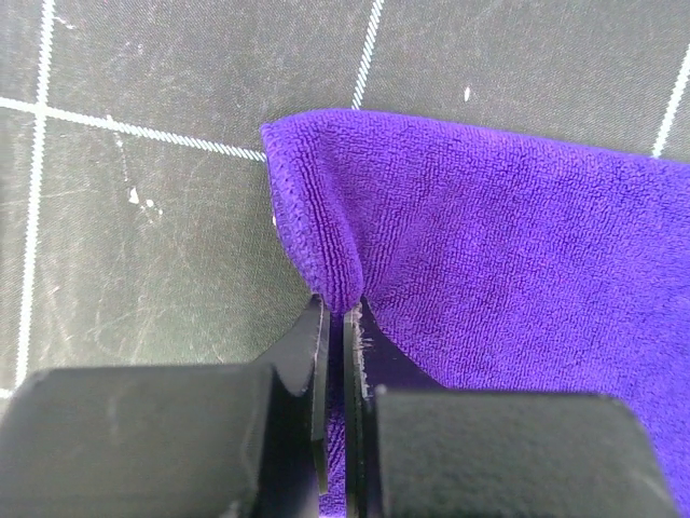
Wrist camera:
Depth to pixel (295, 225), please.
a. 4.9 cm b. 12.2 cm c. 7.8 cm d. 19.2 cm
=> b
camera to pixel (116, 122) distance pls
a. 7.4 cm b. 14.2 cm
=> b
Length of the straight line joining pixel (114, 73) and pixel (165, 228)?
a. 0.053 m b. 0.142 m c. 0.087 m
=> a
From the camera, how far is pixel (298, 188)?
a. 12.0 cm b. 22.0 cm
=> a
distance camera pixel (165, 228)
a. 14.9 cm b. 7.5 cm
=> a
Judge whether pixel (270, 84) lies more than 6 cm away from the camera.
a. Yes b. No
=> a
